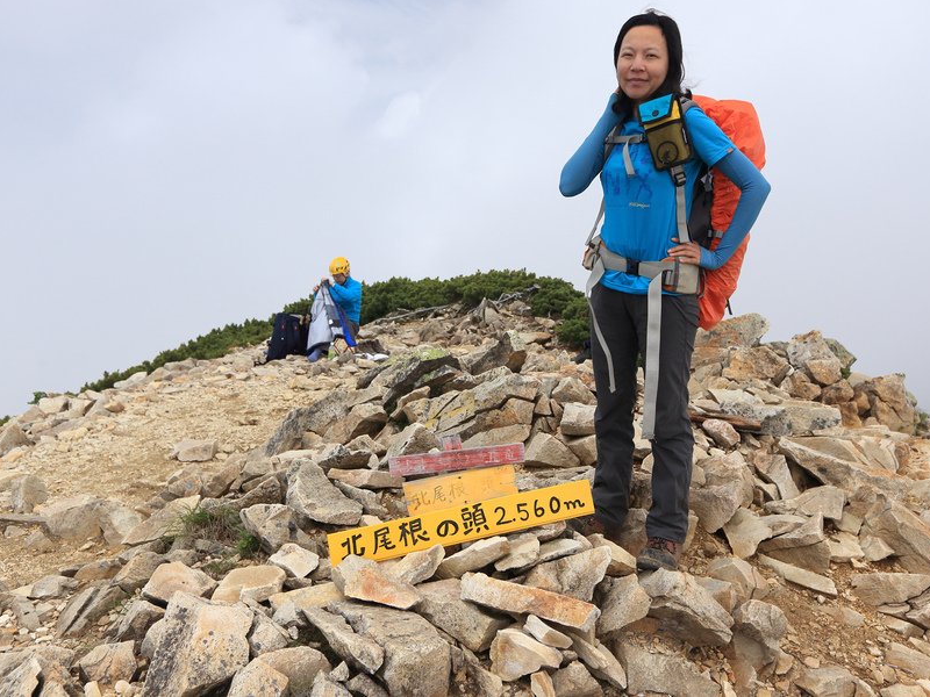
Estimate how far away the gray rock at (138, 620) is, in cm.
394.7
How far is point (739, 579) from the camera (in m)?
4.547
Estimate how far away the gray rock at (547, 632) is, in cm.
364.6
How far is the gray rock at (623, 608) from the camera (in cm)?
395.5
